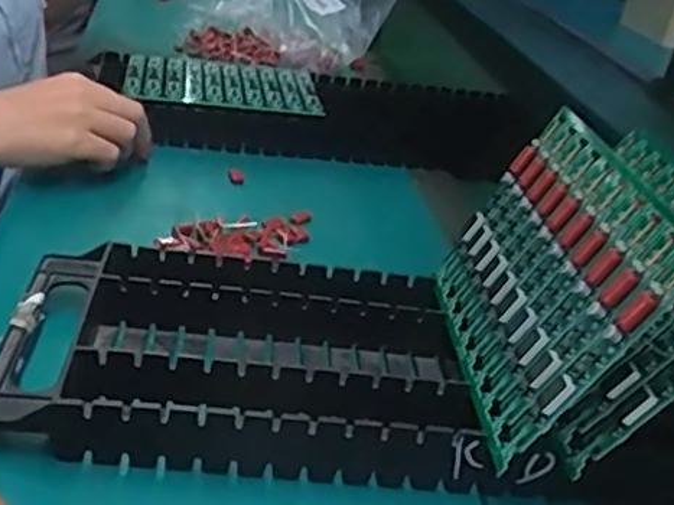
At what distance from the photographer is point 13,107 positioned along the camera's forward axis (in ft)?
1.848

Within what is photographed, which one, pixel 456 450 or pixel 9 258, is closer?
pixel 456 450

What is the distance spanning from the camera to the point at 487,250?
1.462 ft

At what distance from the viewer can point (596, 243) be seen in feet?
1.183

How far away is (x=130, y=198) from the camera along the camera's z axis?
581 mm

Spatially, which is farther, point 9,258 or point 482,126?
point 482,126

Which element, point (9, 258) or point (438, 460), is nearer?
point (438, 460)

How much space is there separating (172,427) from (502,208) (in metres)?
0.212

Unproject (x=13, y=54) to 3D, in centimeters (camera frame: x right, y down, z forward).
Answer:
(-26.2, -16.1, 66.8)

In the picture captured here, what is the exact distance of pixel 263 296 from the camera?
0.434 metres

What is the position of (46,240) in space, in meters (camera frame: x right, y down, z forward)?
(-0.188, -0.008, 0.536)

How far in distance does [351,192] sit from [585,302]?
324mm

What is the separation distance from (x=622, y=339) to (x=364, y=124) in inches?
18.34

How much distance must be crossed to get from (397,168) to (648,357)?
390 mm

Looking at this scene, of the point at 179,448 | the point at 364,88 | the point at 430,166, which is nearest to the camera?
the point at 179,448

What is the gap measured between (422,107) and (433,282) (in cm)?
37.7

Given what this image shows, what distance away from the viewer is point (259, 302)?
17.14 inches

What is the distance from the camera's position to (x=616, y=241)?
35.4 cm

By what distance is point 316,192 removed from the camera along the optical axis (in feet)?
2.130

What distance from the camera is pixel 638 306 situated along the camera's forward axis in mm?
323

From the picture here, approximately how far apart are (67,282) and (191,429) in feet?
0.434

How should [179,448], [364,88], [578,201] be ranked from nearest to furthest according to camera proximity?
1. [179,448]
2. [578,201]
3. [364,88]

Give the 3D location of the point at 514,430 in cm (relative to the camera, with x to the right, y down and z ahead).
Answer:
(7.4, 7.4, 34.9)
